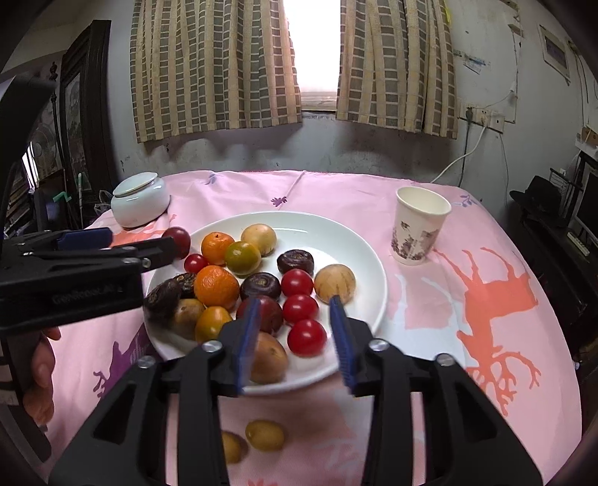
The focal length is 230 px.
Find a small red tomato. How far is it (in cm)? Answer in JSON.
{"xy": [295, 282], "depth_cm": 21.8}
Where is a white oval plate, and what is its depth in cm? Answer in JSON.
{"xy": [331, 242], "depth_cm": 29.2}
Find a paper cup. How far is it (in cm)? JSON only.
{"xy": [422, 211], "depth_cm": 21.6}
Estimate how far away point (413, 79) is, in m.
0.53
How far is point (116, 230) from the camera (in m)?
0.38
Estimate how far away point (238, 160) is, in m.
1.03
